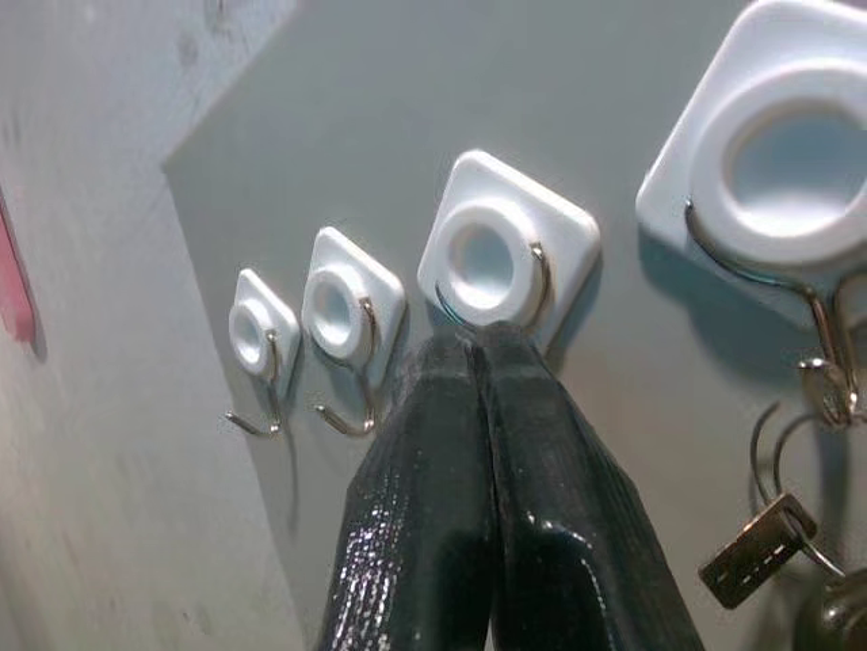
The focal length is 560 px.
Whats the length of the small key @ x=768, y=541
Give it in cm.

2.2

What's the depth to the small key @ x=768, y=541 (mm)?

98

